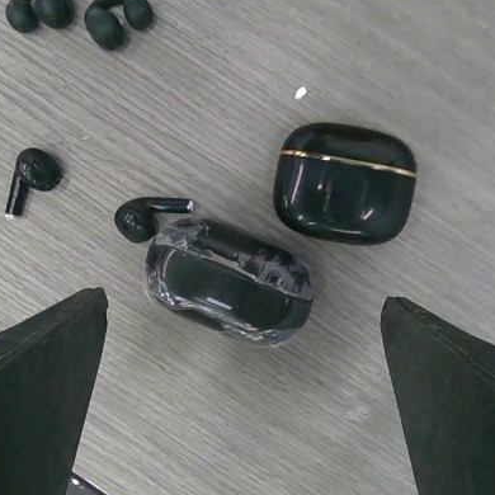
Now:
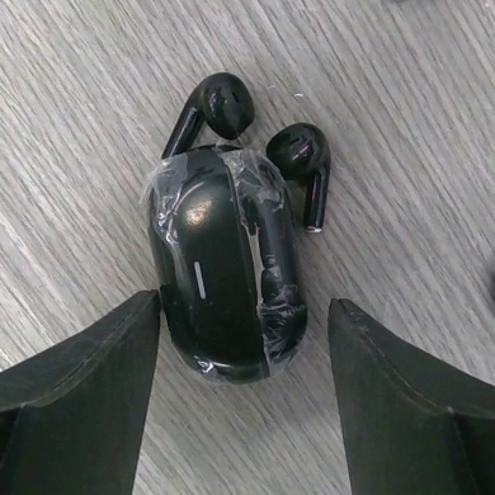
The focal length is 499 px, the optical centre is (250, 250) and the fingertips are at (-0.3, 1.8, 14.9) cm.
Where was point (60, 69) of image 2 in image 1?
out of view
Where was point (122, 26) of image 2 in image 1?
out of view
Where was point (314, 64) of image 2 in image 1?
[86, 114]
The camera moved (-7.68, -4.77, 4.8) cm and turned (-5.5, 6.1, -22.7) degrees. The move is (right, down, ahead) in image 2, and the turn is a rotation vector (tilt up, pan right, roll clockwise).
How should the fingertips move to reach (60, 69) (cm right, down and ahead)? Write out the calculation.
Match in image 1: out of view, so can't triangulate
Depth ≈ 14.2 cm
Right of the camera = (x − centre x) × depth ÷ focal length = (60 − 250) × 14.2 ÷ 499 = -5.4 cm
Down from the camera = (y − centre y) × depth ÷ focal length = (69 − 250) × 14.2 ÷ 499 = -5.2 cm
From the fingertips = (right, down, depth) − fingertips = (-5.4, -5.2, 14.2) − (-0.3, 1.8, 14.9) = (-5.1, -7.0, -0.7) cm
Would the fingertips close on that exact spot? no
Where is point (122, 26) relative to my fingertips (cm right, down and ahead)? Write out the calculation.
Match in image 1: out of view, so can't triangulate
Depth ≈ 14.1 cm
Right of the camera = (x − centre x) × depth ÷ focal length = (122 − 250) × 14.1 ÷ 499 = -3.6 cm
Down from the camera = (y − centre y) × depth ÷ focal length = (26 − 250) × 14.1 ÷ 499 = -6.3 cm
From the fingertips = (right, down, depth) − fingertips = (-3.6, -6.3, 14.1) − (-0.3, 1.8, 14.9) = (-3.3, -8.1, -0.8) cm
Would the fingertips close on that exact spot? no
